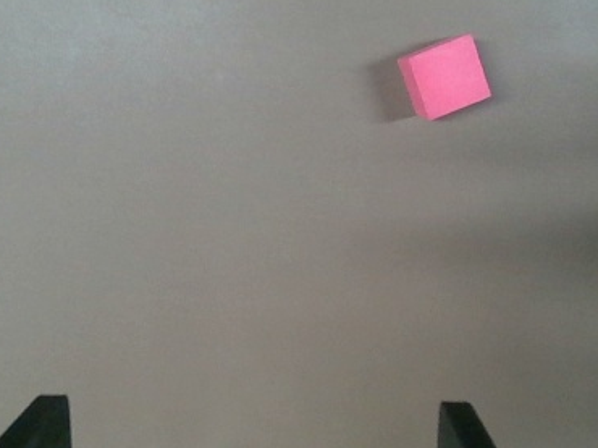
Should you shift left or right to be lined up with the pink cube located at <445, 78>? right
How much reach is still needed along the approach axis to get level with the pink cube located at <445, 78> (centimeters)? No need to be exact. 40
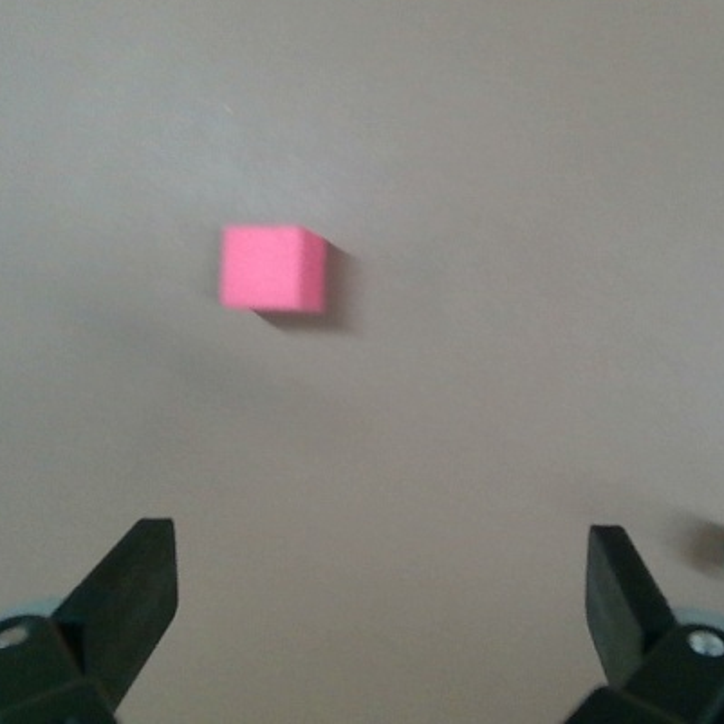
Should you shift left or right to be lined up with the pink cube located at <273, 262>? left
How much reach is still needed along the approach axis to get level with the pink cube located at <273, 262> (centimeters)? No need to be exact. 34
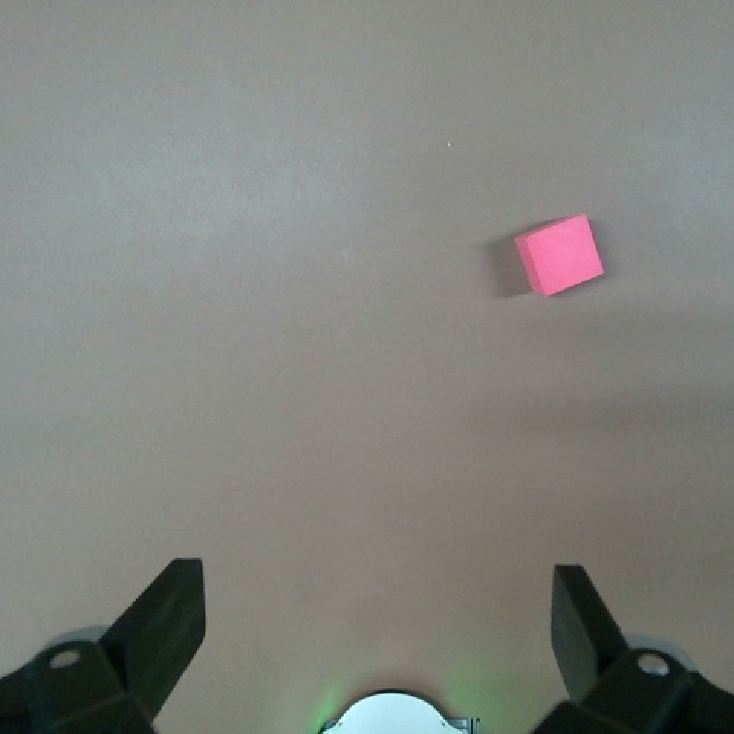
Should you shift left or right to be lined up with the pink cube located at <558, 253>? right
How much reach is still needed along the approach axis to get level with the pink cube located at <558, 253> (centimeters)? No need to be exact. 40
